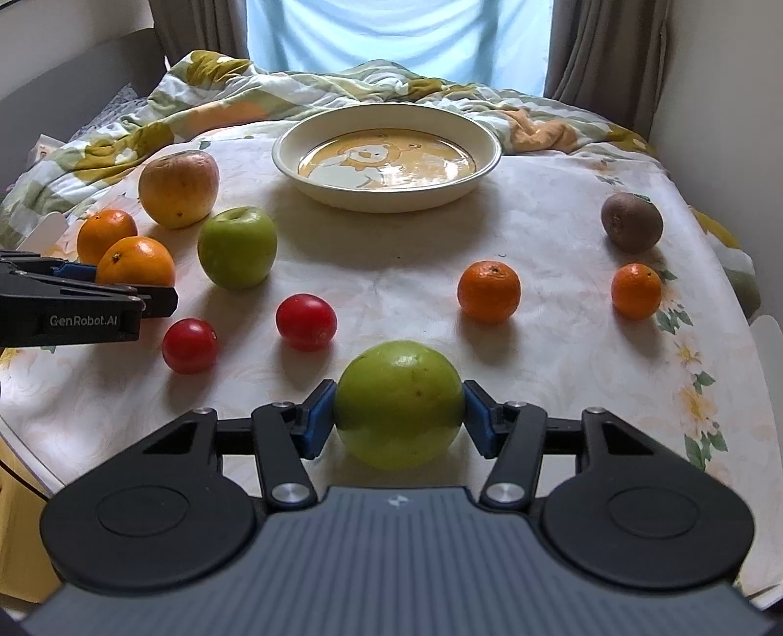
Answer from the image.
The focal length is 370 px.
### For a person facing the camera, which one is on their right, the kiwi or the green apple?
the green apple

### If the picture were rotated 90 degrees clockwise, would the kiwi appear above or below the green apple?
below

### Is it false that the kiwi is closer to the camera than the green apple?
yes

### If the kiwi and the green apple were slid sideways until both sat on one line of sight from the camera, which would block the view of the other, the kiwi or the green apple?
the green apple

